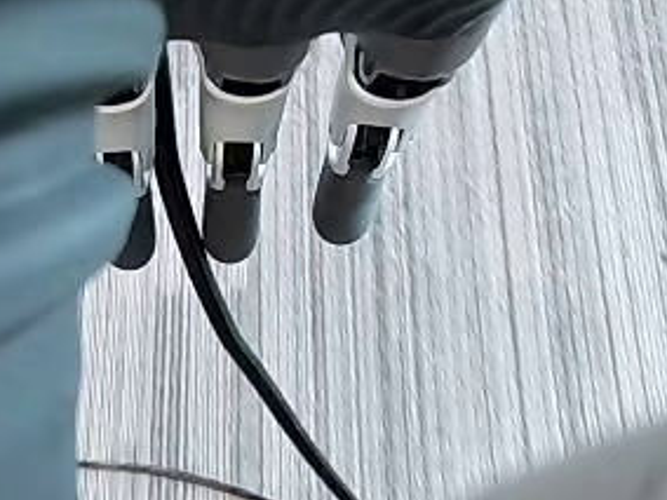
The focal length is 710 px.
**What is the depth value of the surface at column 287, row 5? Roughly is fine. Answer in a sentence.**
Its depth is about 9 centimeters.

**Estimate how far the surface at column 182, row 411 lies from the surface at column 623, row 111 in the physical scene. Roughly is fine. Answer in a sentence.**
I'd say 40 centimeters.

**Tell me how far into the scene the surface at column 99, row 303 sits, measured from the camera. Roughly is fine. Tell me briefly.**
Roughly 59 centimeters.

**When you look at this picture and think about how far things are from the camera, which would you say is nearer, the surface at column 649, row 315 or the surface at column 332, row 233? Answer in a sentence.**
The surface at column 332, row 233 is nearer the lens.

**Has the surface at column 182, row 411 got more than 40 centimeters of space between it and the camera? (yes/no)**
yes

